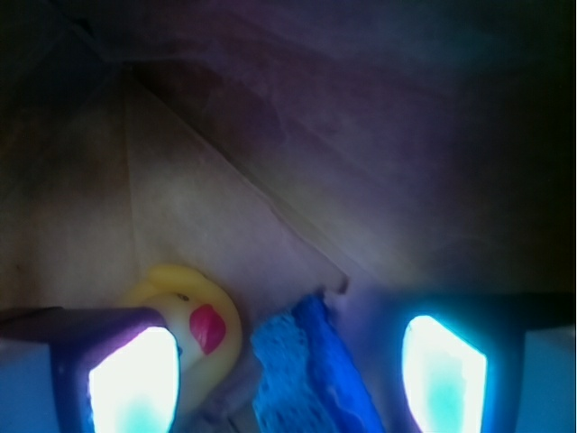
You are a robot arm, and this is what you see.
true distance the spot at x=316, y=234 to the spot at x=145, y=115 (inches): 2.3
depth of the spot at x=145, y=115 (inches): 3.2
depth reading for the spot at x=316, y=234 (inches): 3.2
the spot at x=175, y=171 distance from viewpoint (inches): 3.2
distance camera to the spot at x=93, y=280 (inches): 3.1
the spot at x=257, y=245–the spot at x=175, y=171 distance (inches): 1.2
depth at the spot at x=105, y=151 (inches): 3.2
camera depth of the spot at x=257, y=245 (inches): 3.1
